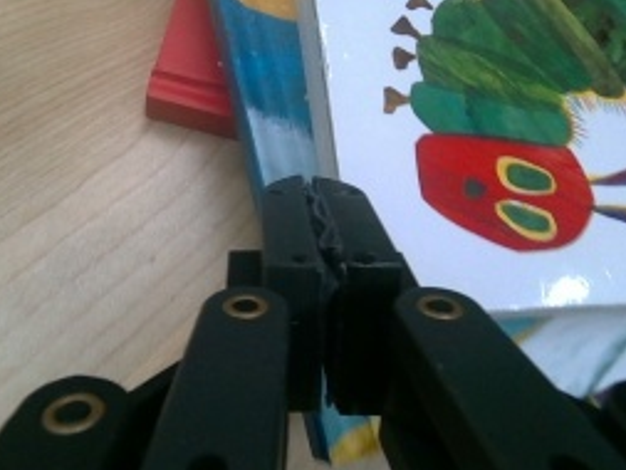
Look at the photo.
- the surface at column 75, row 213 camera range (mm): 129
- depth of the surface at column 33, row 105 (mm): 135
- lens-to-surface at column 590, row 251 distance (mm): 126
